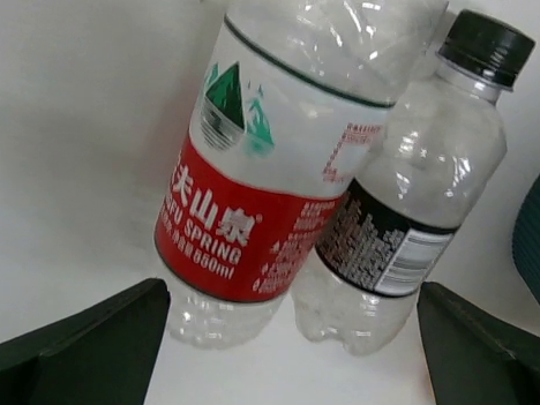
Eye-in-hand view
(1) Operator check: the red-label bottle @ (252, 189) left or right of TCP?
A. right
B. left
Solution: B
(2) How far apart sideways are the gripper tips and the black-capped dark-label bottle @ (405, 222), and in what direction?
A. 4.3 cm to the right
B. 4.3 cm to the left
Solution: A
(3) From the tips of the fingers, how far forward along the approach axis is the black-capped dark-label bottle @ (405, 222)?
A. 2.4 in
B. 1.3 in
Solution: B
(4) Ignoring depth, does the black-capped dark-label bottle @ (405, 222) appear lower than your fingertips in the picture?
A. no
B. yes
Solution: A
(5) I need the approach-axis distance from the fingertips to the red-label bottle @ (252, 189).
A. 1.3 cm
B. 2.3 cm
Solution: B
